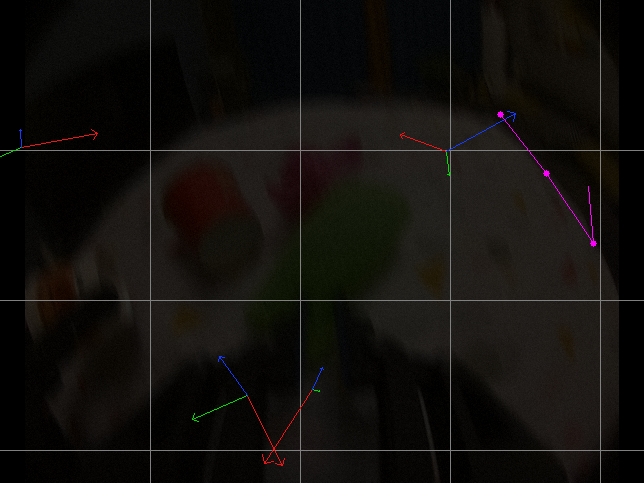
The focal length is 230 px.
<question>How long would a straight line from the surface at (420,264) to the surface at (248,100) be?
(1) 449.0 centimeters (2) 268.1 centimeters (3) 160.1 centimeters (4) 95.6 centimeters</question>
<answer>(2)</answer>
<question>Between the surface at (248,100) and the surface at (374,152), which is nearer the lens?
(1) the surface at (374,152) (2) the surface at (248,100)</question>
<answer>(1)</answer>
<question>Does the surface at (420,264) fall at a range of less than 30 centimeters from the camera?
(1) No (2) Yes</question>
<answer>(2)</answer>
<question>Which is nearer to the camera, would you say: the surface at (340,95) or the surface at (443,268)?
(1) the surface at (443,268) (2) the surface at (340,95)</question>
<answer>(1)</answer>
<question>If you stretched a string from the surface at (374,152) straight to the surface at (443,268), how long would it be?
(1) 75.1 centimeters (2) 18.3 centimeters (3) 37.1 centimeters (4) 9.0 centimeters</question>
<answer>(2)</answer>
